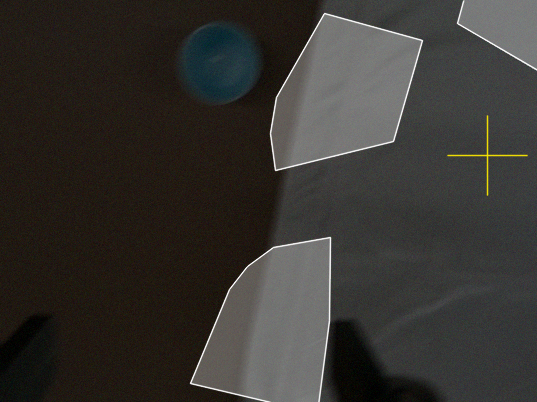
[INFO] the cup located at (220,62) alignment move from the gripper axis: 1 cm right, 14 cm up
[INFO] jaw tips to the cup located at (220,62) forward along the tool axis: 38 cm
